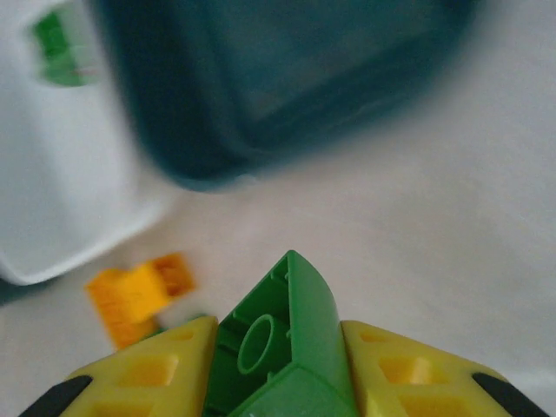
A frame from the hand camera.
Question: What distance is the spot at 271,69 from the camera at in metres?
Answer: about 0.200 m

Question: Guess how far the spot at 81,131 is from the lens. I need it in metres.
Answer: about 0.279 m

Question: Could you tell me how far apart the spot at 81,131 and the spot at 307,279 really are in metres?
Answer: about 0.270 m

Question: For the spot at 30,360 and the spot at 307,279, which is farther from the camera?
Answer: the spot at 30,360

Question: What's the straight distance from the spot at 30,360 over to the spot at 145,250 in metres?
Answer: about 0.225 m

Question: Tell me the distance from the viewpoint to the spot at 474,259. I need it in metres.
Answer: about 0.166 m

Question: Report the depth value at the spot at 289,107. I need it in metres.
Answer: about 0.197 m

